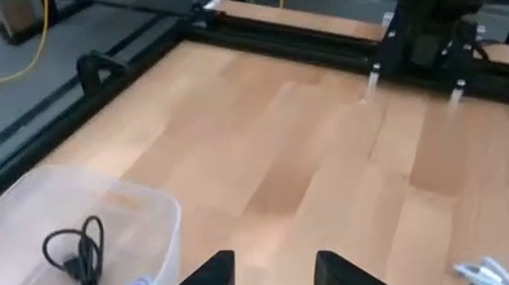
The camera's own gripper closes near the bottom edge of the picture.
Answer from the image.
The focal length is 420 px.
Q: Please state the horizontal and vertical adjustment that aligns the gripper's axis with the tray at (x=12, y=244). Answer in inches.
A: left: 8.9 / down: 4.7
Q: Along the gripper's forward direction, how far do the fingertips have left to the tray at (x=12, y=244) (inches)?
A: 10.5
